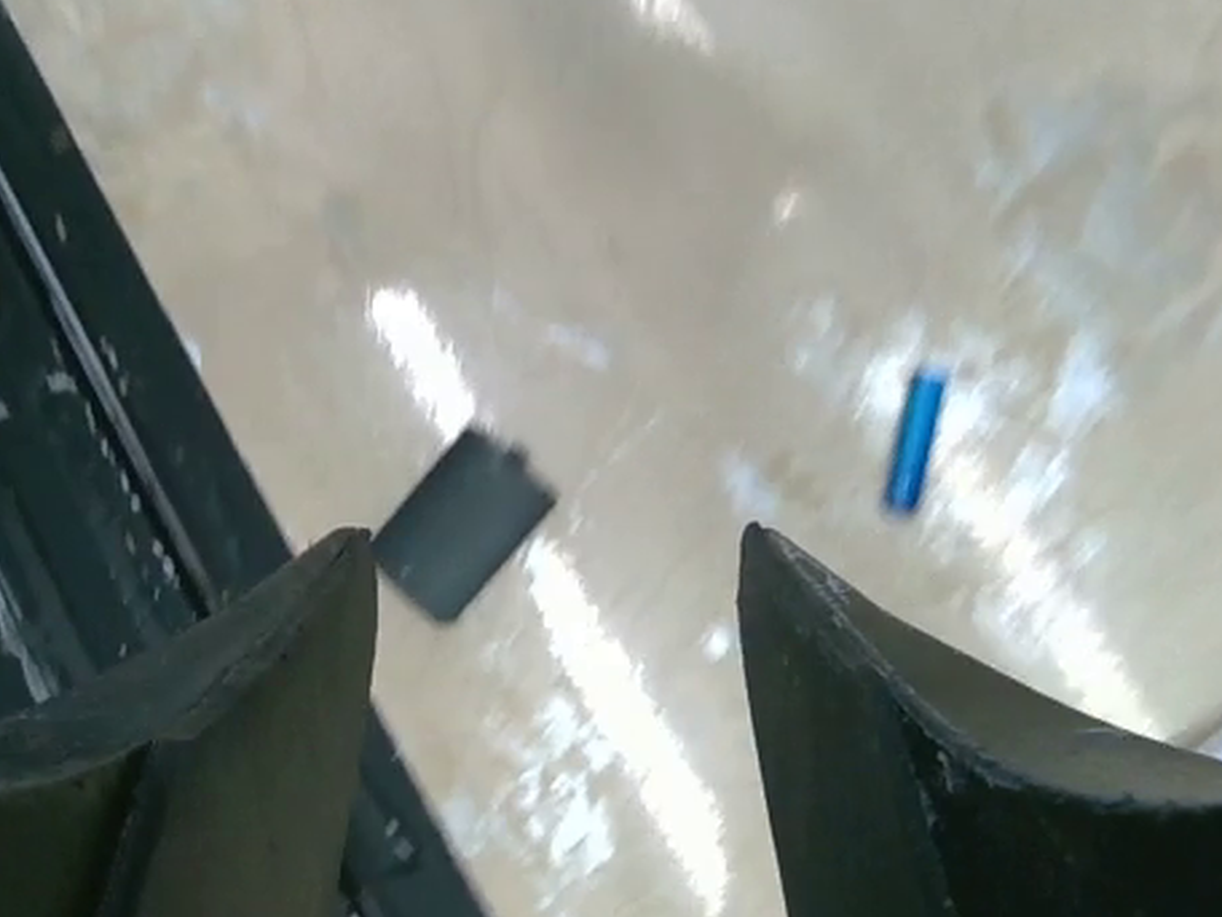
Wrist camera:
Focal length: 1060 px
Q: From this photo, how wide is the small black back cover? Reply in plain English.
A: The width across the small black back cover works out to 1.5 in.
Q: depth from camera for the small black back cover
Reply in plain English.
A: The small black back cover has a depth from the camera of 13.2 in.
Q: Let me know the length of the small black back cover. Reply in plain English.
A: Along its longest axis, the small black back cover measures 2.3 in.
